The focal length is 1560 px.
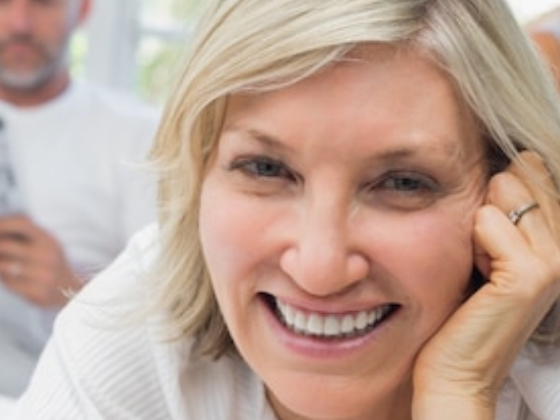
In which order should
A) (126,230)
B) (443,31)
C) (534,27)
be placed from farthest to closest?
(126,230), (534,27), (443,31)

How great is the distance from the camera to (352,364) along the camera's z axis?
4.00 feet

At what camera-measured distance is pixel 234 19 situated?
1.21 m

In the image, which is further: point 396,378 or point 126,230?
point 126,230

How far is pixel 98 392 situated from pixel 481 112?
40 centimetres

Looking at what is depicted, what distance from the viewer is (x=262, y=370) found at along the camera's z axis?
1.25 meters

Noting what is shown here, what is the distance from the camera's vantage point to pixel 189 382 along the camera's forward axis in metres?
1.36

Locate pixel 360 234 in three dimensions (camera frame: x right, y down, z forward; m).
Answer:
(0.06, 0.02, 1.18)

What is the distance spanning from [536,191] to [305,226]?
0.65 ft

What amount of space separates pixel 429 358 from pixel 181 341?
0.74ft

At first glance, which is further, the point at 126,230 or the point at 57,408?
the point at 126,230

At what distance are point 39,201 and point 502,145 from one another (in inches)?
75.5

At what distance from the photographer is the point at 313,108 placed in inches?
46.4

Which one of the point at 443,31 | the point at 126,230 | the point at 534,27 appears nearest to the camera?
the point at 443,31

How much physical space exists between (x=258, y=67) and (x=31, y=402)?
0.37 metres

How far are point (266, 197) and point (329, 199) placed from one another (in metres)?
0.06

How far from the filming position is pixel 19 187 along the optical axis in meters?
2.74

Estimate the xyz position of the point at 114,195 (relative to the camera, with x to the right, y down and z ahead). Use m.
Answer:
(-0.33, -0.03, 3.07)

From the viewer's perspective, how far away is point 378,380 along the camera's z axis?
1.24 meters

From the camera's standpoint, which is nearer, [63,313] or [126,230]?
[63,313]

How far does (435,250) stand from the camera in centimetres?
121

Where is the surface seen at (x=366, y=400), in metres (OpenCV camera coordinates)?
(0.07, 0.15, 1.24)

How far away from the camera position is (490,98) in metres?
1.22
